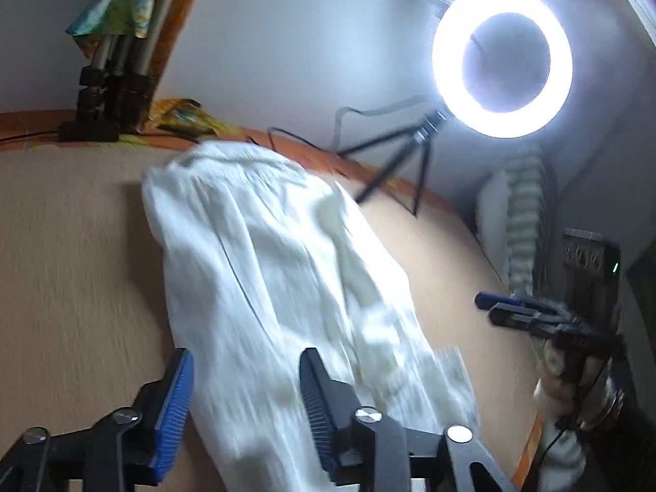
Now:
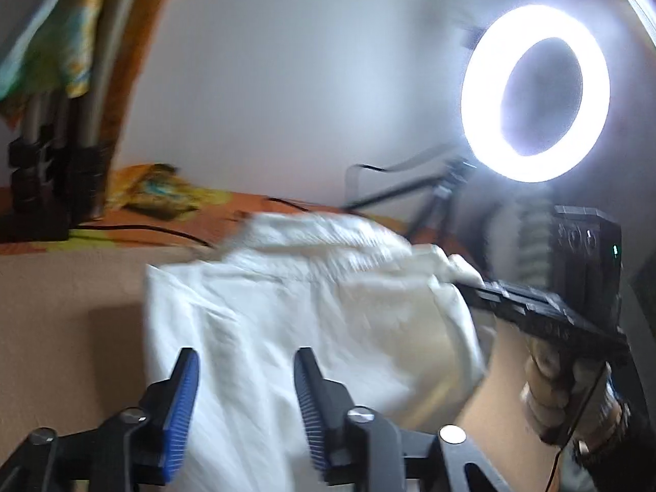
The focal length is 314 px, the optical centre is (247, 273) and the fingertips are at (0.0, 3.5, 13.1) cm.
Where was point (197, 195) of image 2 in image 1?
[215, 124]
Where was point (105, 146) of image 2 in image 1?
[153, 76]
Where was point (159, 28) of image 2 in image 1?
[194, 0]
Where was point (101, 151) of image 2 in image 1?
[151, 78]
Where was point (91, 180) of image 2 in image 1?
[141, 99]
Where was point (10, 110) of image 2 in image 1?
[88, 44]
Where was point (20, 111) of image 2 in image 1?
[94, 46]
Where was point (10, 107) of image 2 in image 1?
[88, 42]
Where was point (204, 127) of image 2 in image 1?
[223, 74]
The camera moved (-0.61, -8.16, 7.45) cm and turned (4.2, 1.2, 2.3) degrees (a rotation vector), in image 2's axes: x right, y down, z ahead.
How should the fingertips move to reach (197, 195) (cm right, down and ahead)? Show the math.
Same point in image 1: (215, 124)
Lens distortion: too large to triangulate
Depth ≈ 30.0 cm
Right of the camera ≈ -4.9 cm
Down from the camera ≈ -7.7 cm
From the fingertips = (right, down, depth) − fingertips = (-4.9, -7.7, 30.0) − (0.0, 3.5, 13.1) = (-4.9, -11.2, 16.9) cm
Between the fingers? no
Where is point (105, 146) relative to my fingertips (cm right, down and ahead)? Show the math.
Same point in image 1: (153, 76)
Lens distortion: too large to triangulate
Depth ≈ 19.0 cm
Right of the camera ≈ -9.9 cm
Down from the camera ≈ -8.9 cm
From the fingertips = (right, down, depth) − fingertips = (-9.9, -8.9, 19.0) − (0.0, 3.5, 13.1) = (-9.9, -12.4, 5.9) cm
Between the fingers? no
